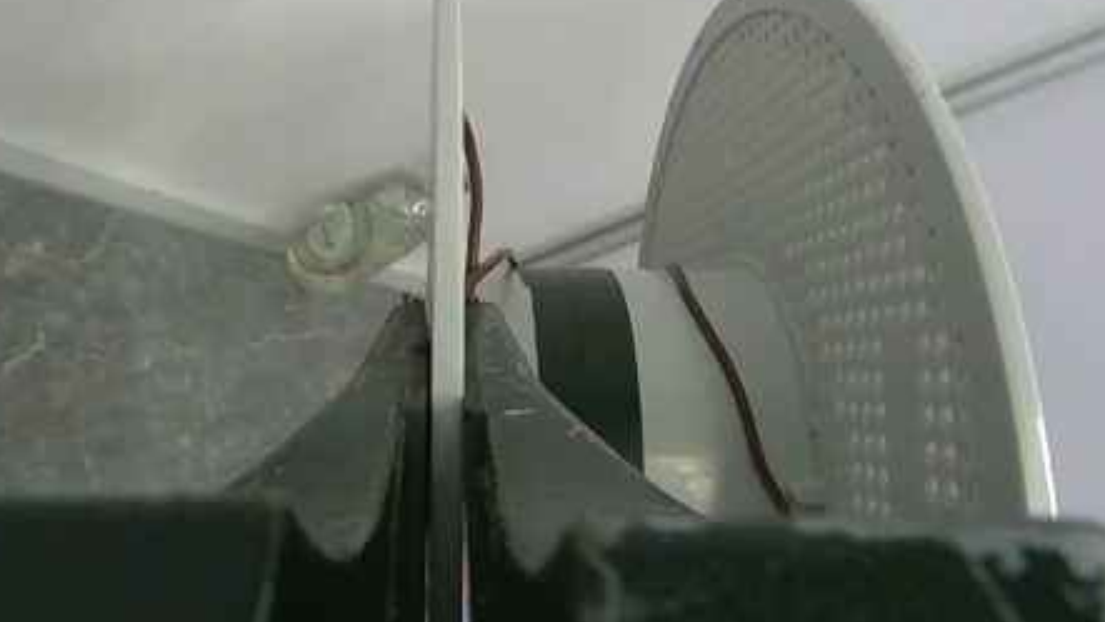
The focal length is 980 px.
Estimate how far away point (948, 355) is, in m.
0.12
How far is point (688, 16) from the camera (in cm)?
67.2
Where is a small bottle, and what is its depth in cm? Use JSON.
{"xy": [358, 238], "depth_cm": 79.2}
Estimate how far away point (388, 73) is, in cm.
66.9
